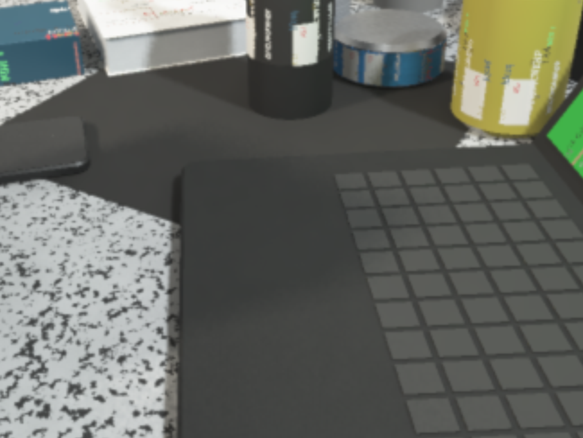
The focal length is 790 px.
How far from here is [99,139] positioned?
0.518 metres

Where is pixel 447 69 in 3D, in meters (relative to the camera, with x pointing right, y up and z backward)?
(0.119, 0.115, -0.614)

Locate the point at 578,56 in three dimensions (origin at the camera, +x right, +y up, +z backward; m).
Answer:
(0.204, 0.117, -0.582)

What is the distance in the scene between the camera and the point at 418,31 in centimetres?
58.4

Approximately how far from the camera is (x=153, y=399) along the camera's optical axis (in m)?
0.328

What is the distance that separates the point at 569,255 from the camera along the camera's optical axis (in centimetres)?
39.2

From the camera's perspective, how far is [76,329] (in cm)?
36.2

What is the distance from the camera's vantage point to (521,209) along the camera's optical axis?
426 millimetres

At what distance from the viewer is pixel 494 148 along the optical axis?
0.483m

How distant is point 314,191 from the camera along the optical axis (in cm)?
44.1

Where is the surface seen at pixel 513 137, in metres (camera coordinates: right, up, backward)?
(0.140, 0.052, -0.517)

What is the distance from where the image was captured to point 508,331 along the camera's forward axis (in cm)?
34.7
